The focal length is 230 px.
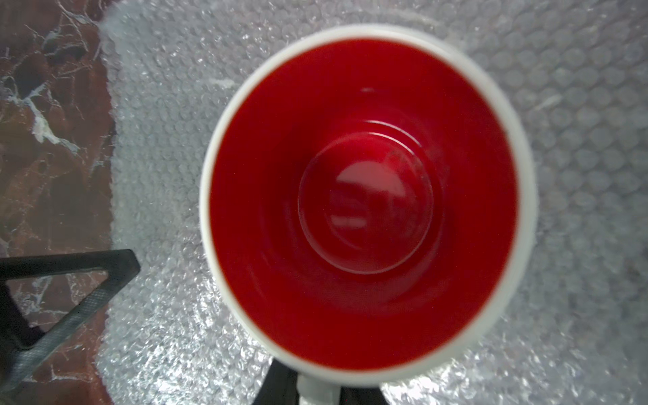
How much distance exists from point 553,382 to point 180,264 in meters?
0.233

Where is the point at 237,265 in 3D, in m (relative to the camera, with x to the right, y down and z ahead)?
(-0.026, 0.020, 0.074)

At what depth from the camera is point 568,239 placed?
113 mm

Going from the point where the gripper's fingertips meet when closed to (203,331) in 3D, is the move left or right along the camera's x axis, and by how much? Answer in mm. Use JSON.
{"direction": "left", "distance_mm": 84}

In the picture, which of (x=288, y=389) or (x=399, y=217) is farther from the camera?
(x=399, y=217)

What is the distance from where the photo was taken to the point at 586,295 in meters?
0.111

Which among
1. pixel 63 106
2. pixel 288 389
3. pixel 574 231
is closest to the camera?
pixel 288 389

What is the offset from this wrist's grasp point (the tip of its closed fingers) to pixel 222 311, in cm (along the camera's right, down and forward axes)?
(-6.9, 2.3, 6.6)

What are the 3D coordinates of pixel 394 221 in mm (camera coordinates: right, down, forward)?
(42, 11, 125)

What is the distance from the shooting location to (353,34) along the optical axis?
0.186 feet

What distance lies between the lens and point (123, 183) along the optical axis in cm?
18.7

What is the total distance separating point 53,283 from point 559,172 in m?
0.385

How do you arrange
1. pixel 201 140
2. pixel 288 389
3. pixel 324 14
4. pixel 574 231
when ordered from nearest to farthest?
pixel 288 389, pixel 574 231, pixel 324 14, pixel 201 140

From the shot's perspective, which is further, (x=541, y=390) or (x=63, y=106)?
(x=63, y=106)

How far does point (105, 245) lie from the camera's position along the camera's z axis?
0.629ft

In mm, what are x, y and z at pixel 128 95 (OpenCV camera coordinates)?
(-156, -80, 187)

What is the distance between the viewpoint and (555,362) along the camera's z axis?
114 millimetres

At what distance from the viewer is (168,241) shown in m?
0.175

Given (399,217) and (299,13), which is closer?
(399,217)

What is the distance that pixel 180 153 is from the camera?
17.3 centimetres

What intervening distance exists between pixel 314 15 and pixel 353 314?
0.166m

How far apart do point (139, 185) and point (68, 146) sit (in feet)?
0.299

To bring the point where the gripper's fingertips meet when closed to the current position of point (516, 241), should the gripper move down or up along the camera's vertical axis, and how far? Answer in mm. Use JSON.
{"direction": "up", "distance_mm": 42}

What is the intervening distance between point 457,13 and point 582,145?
9.1 centimetres

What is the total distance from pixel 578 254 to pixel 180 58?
0.273m

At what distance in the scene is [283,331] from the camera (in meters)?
0.067

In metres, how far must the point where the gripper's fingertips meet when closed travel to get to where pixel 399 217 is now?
0.067
